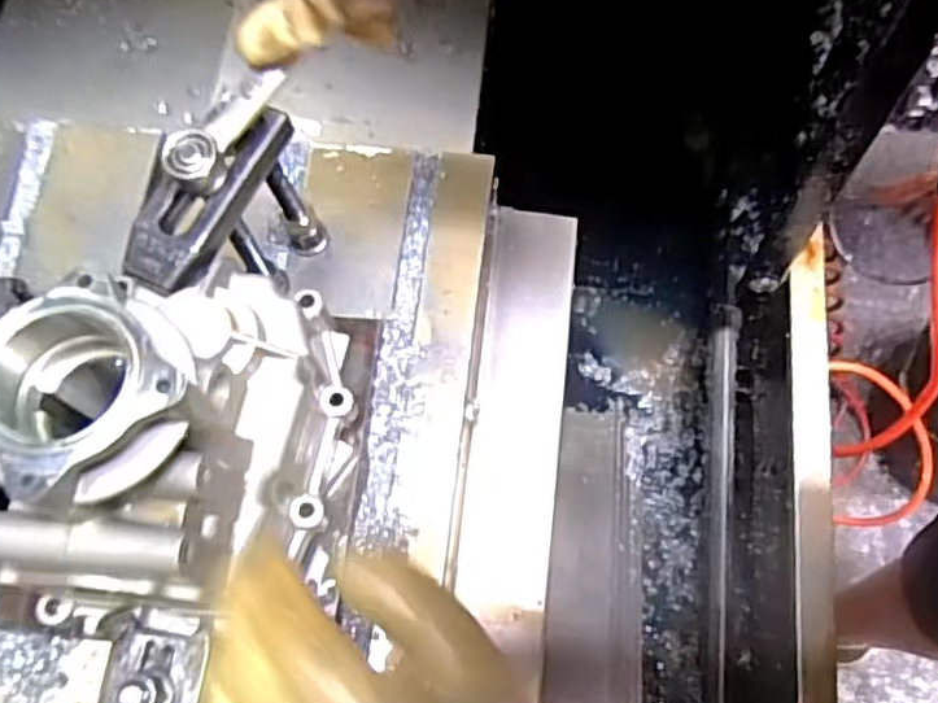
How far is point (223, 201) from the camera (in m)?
0.553
